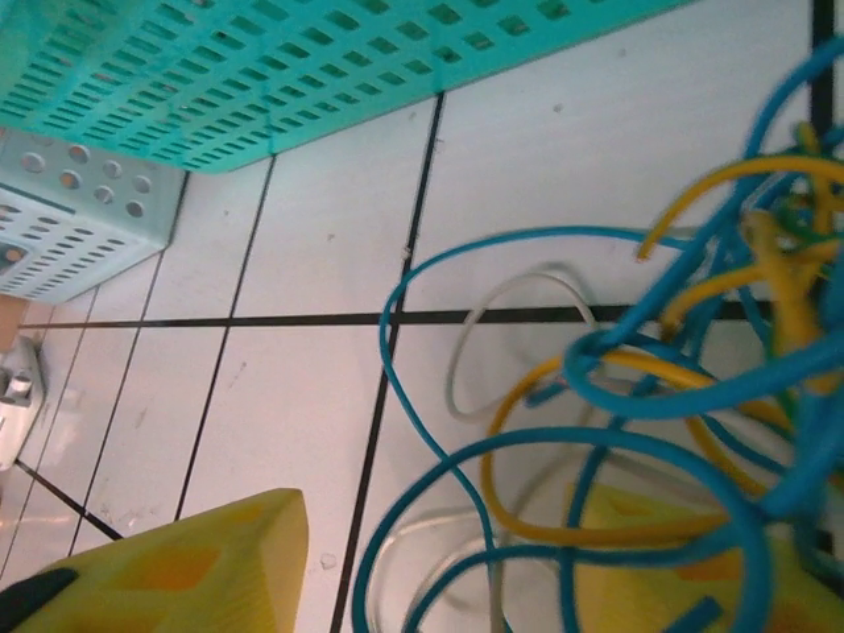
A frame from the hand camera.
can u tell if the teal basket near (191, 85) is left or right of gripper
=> left
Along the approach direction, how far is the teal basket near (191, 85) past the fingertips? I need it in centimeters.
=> 11 centimeters
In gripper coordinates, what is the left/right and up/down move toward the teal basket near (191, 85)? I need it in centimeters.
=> 8 centimeters left and 7 centimeters up
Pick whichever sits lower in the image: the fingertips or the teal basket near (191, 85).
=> the fingertips
